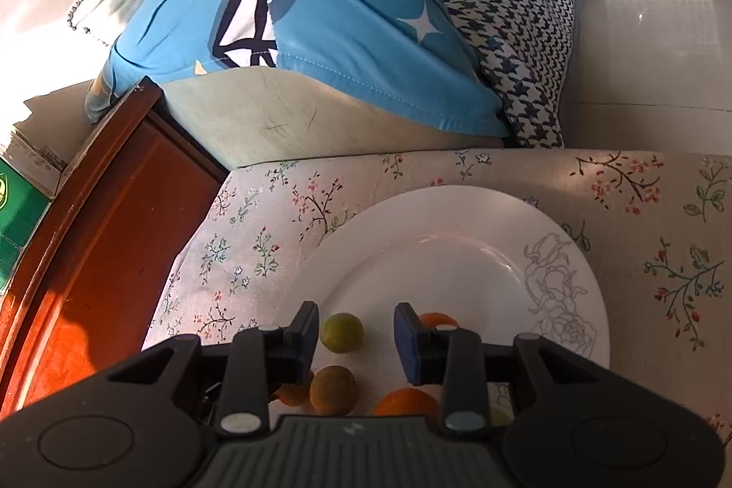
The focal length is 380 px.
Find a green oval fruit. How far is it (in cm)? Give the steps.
Pixel: (341, 336)
Edge pixels: (342, 312), (342, 353)
Size in the image = 353 - 312 = 41 px
Physical size ≈ 2.3 cm
Distance = focal length * physical size / size in the image = 380 * 2.3 / 41 = 21.3 cm
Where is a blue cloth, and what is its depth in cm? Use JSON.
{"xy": [361, 22], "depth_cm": 19.1}
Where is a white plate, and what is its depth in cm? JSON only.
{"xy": [475, 255], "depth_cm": 20.1}
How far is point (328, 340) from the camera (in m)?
0.207
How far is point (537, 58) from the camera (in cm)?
36.6
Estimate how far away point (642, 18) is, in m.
0.630
